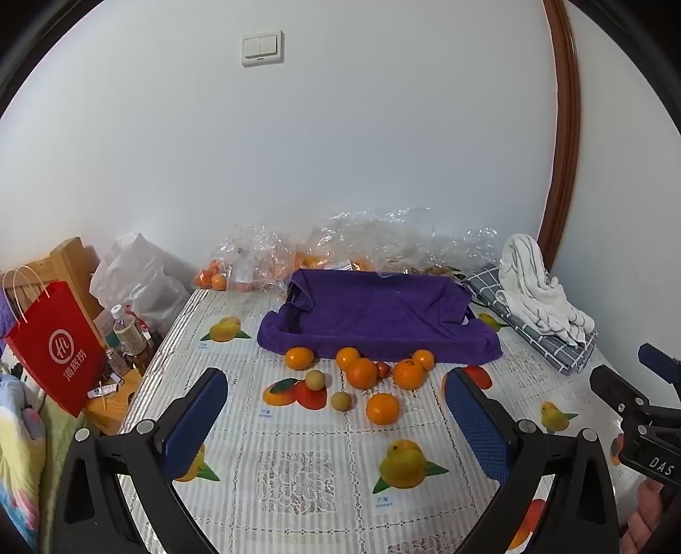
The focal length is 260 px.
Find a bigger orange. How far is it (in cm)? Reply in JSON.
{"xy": [360, 373], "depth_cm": 32.1}
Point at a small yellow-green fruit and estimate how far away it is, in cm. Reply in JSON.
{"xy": [341, 401], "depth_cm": 29.8}
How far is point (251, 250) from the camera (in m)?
0.51
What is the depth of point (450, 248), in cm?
51.2
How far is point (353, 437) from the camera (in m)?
0.28
